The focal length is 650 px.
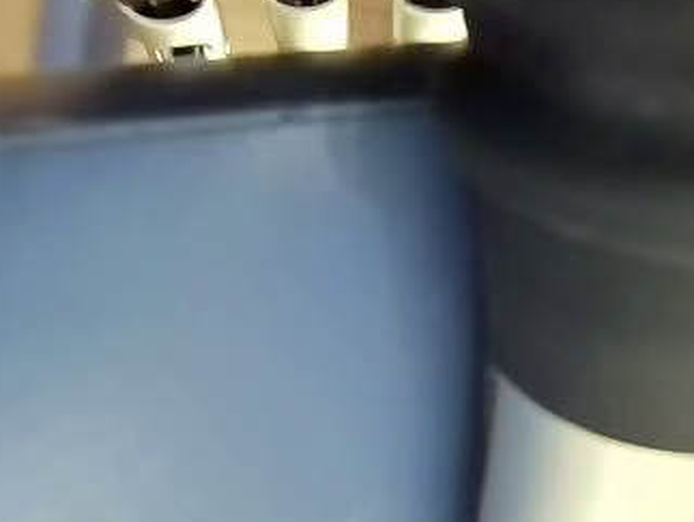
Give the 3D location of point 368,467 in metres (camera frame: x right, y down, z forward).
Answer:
(0.003, 0.028, 0.088)

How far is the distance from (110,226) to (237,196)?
0.014 metres

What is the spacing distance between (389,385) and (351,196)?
26 millimetres

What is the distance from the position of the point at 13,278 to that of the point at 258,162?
0.094ft

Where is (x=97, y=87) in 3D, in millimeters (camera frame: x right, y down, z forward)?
(-27, -19, 74)

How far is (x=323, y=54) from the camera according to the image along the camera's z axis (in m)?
0.080

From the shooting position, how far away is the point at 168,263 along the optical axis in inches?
2.92

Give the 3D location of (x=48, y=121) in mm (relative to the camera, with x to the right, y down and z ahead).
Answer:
(-31, -14, 70)

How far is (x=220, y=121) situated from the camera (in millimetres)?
72

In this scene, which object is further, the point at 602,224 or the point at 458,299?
the point at 458,299

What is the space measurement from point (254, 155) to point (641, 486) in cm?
5.9

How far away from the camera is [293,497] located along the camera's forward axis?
87 mm

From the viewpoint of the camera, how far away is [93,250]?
0.073 meters

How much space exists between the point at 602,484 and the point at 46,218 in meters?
0.070

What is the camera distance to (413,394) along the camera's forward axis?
3.35 inches

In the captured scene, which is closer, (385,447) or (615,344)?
(615,344)

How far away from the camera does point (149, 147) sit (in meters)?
0.072

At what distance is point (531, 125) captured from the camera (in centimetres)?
6.0

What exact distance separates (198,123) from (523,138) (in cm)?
3.5

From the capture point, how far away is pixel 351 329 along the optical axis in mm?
80
